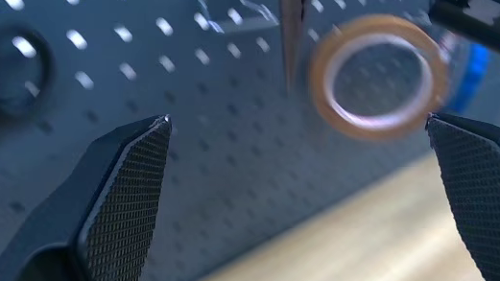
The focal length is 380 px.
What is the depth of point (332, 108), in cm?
29.2
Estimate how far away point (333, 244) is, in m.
0.395
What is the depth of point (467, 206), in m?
0.086
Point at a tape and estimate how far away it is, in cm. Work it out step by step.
Location: (373, 30)
Edges: (314, 103), (439, 53)
Apparent size = sqrt((439 - 314)^2 + (103 - 53)^2) = 135 px
Actual size ≈ 9.8 cm
Distance = focal length * actual size / apparent size = 380 * 9.8 / 135 = 27.6 cm
